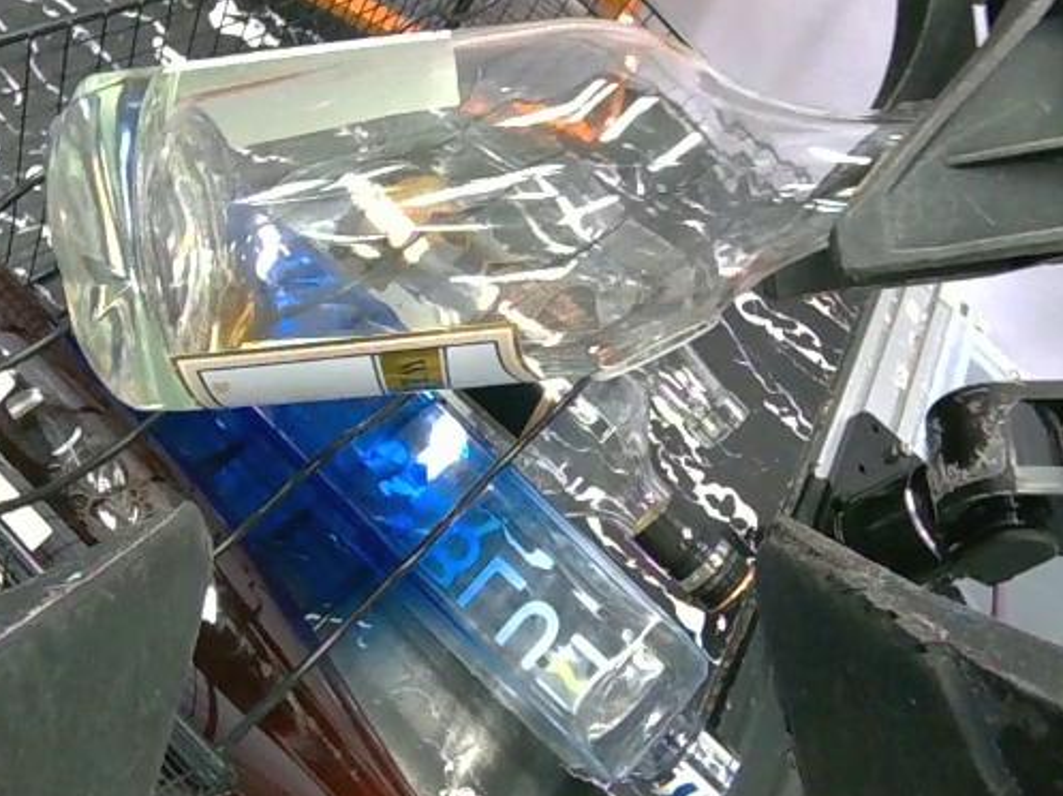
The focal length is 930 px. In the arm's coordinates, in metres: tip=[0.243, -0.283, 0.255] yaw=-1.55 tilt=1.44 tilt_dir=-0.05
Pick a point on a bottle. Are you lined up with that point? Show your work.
Bottle: pixel (540, 187)
Where the gripper would land if it went straight down: (209, 736)
Offset right in the image ≈ 0.018 m
Offset up in the image ≈ 0.087 m
Image right, in the arm's axes = (cos(yaw), sin(yaw)) = (cos(-1.55), sin(-1.55)) = (0.021, -1.000)
Image up, in the arm's axes = (-sin(yaw), cos(yaw)) = (1.000, 0.021)
Move = offset right × image right + offset up × image up = 0.018 × (0.021, -1.000) + 0.087 × (1.000, 0.021) = (0.087, -0.016) m
Target = tip + move = (0.243, -0.283) + (0.087, -0.016) = (0.330, -0.299) m
Length of the move = √(0.087² + (-0.016)²) = 0.088 m
Lined up (within 0.02 m)? 0.088 ≥ 0.02, so no
